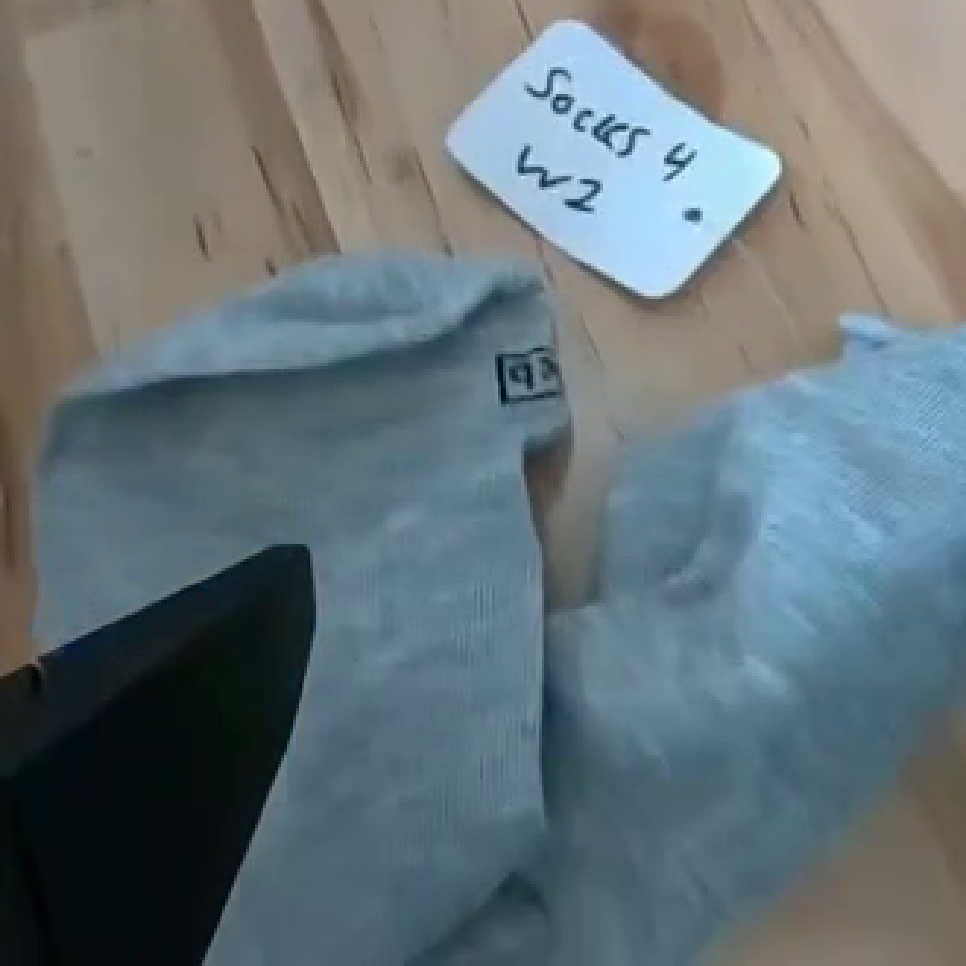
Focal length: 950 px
how much further forward from the fingertips to the paper tag
Roughly is fine. about 3in
Is the sock near (774, 654) positioned to the left or right of the gripper in this frame? right
The paper tag: does the gripper go up or down in its camera picture to point straight at it? up
